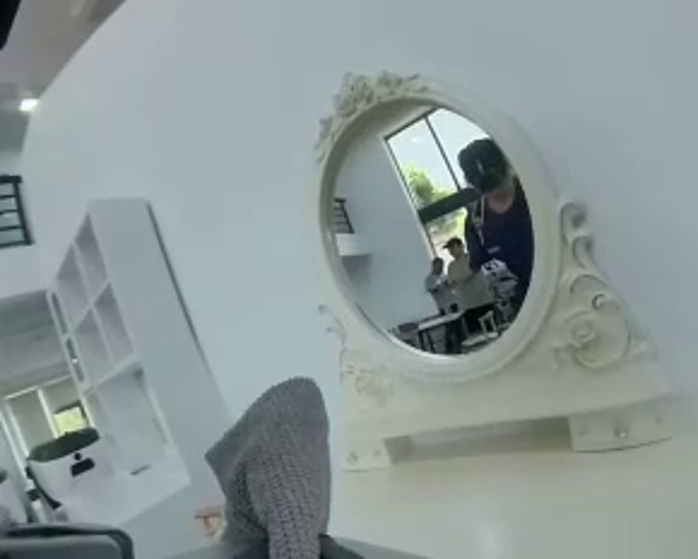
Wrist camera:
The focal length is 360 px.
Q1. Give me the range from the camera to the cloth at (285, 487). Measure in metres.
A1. 0.098

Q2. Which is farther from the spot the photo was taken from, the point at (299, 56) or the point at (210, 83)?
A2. point at (210, 83)

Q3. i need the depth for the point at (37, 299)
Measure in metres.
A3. 2.254

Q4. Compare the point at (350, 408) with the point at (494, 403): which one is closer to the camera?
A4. point at (494, 403)

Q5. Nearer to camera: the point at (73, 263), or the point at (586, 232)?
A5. point at (586, 232)

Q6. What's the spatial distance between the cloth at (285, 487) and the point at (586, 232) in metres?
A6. 0.676

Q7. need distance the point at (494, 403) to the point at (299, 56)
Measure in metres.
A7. 0.896

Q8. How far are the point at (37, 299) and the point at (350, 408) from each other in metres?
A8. 2.815

